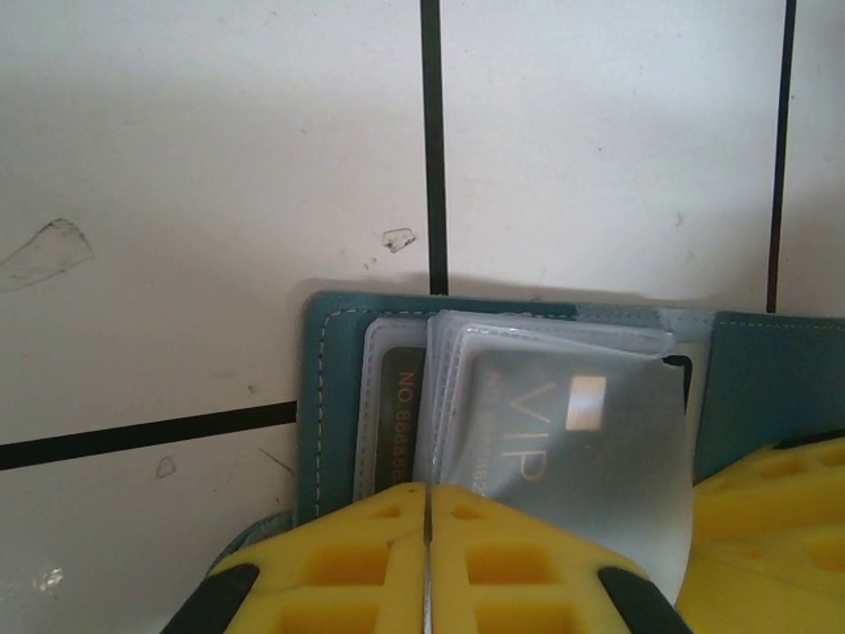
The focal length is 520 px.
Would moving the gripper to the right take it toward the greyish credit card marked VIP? Yes
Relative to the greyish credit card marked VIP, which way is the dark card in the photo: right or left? Left
